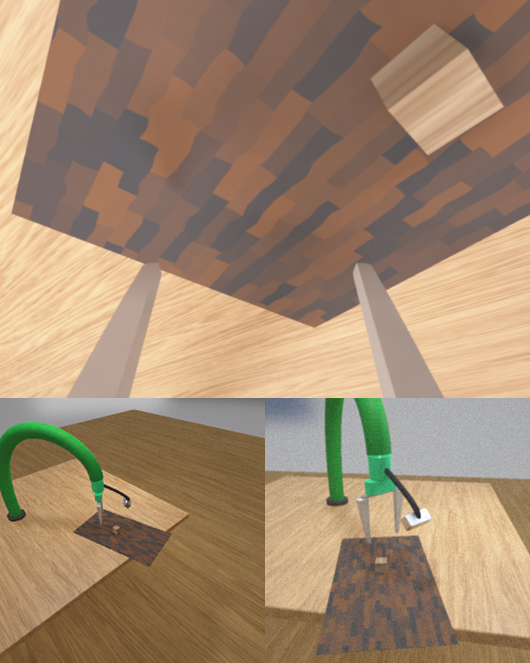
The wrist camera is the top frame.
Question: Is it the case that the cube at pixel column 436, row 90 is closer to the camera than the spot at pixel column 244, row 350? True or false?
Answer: true

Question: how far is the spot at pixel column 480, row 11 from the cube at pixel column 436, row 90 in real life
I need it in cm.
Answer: About 3.6 centimetres.

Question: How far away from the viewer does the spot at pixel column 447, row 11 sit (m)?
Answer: It's about 0.106 metres away.

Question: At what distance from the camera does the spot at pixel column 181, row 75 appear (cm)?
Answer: I'd say 12.3 centimetres.

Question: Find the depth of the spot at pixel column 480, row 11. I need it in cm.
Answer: 10.6 centimetres.

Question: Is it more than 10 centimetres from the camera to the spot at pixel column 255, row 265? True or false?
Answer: true

